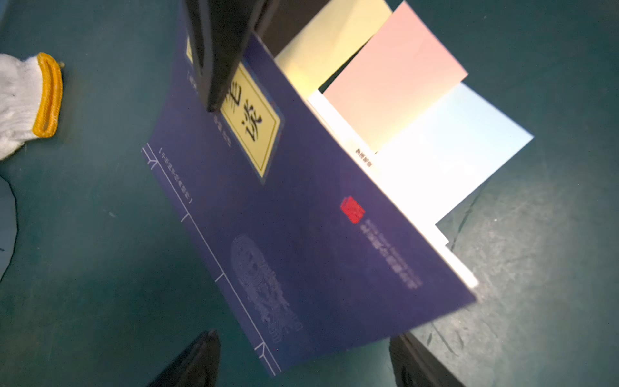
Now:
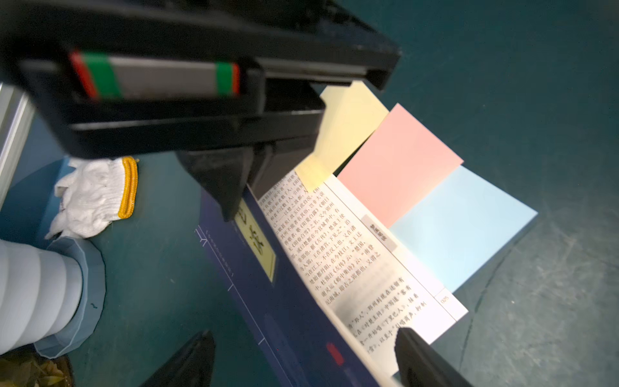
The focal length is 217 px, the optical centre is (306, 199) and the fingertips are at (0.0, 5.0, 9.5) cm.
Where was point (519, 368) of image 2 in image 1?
[495, 283]
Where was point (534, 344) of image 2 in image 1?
[511, 259]
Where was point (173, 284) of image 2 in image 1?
[113, 218]
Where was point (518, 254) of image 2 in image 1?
[506, 175]
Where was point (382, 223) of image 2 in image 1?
[370, 147]
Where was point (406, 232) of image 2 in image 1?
[395, 154]
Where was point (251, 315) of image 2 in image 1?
[211, 250]
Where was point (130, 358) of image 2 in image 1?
[53, 309]
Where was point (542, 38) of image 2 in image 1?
out of view
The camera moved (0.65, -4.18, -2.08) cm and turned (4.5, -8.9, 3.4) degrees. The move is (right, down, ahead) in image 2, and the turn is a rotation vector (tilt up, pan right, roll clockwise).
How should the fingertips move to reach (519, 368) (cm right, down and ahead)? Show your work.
Match in image 1: (495, 283)
Lens distortion: small
With the camera's turn undone = (495, 283) rotated by (-4.5, 8.9, -3.4) degrees = (580, 305)
Disparity in y = 305 - 368 = -63 px
Pixels from centre = 305 - 199 = 106 px
Depth = (focal length * move down - pixels from centre * move ahead) / disparity = (217 * (-4.18) - 106 * (-2.08)) / (-63) = (-907.06 - (-220.48)) / (-63) = -686.58 / (-63) = 10.9 cm
Right of the camera ≈ 10.8 cm
Down from the camera ≈ 8.0 cm
From the fingertips = (right, down, depth) - fingertips = (10.8, 8.0, 10.9) - (0.0, 5.0, 9.5) = (10.8, 3.0, 1.4) cm
Would the fingertips close on that exact spot? no
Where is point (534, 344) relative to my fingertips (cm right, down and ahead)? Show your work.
Match in image 1: (511, 259)
Lens distortion: small
With the camera's turn undone = (511, 259) rotated by (-4.5, 8.9, -3.4) degrees = (599, 275)
Disparity in y = 275 - 344 = -69 px
Pixels from centre = 275 - 199 = 76 px
Depth = (focal length * move down - pixels from centre * move ahead) / disparity = (217 * (-4.18) - 76 * (-2.08)) / (-69) = (-907.06 - (-158.08)) / (-69) = -748.98 / (-69) = 10.9 cm
Right of the camera ≈ 11.6 cm
Down from the camera ≈ 6.8 cm
From the fingertips = (right, down, depth) - fingertips = (11.6, 6.8, 10.9) - (0.0, 5.0, 9.5) = (11.6, 1.8, 1.4) cm
Would the fingertips close on that exact spot? no
